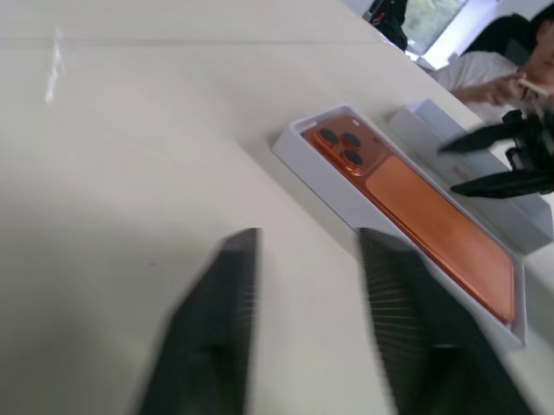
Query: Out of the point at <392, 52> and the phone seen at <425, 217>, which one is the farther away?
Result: The point at <392, 52>
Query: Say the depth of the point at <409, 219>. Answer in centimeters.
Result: About 20.9 cm
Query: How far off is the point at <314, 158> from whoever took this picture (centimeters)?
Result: About 20.6 cm
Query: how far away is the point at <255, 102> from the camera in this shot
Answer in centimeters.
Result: About 24.8 cm
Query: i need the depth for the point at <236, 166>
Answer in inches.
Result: About 7.6 in
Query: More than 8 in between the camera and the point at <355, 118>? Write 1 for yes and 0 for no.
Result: 1
